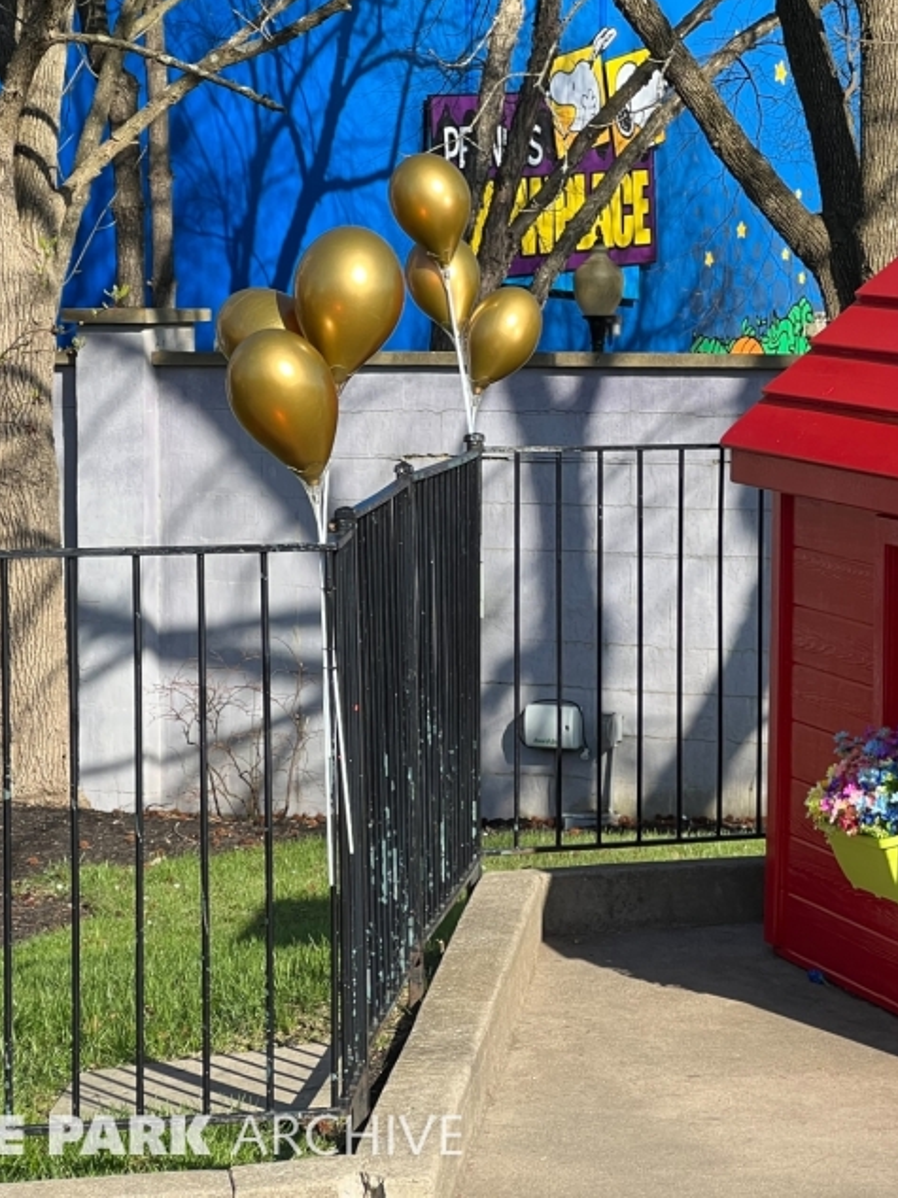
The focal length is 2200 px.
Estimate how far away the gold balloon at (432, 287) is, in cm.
722.7
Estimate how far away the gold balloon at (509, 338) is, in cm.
739.1
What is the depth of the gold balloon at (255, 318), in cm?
634.8
